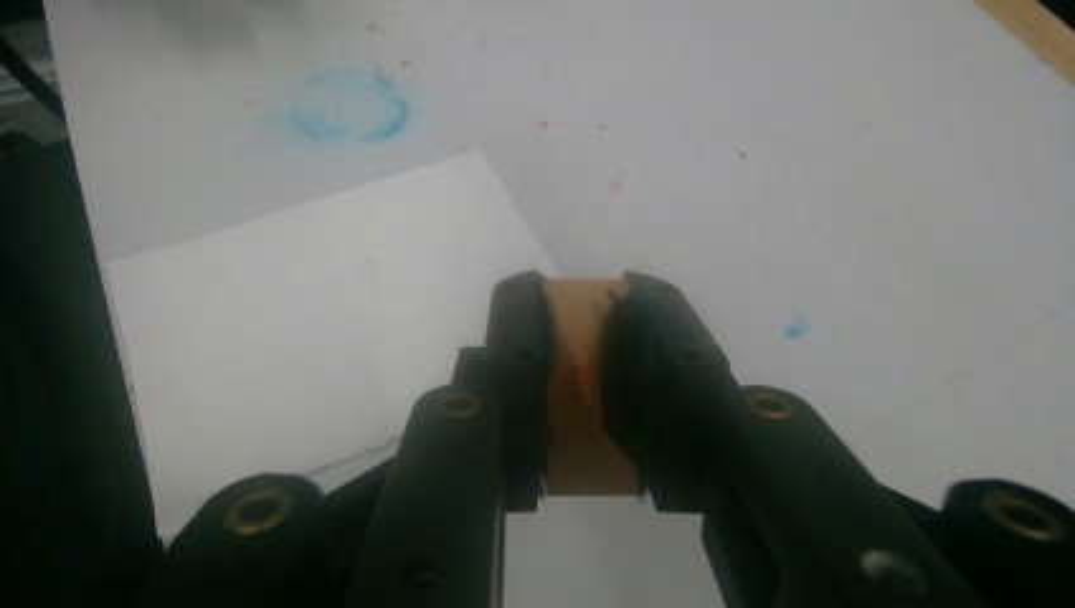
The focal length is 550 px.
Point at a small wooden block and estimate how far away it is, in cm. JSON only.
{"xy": [586, 464], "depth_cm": 9.3}
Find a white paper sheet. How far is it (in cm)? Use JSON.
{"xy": [292, 315], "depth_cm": 19.2}
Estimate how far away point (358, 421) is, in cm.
17.8
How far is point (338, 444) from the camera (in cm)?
17.4
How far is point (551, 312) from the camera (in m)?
0.104
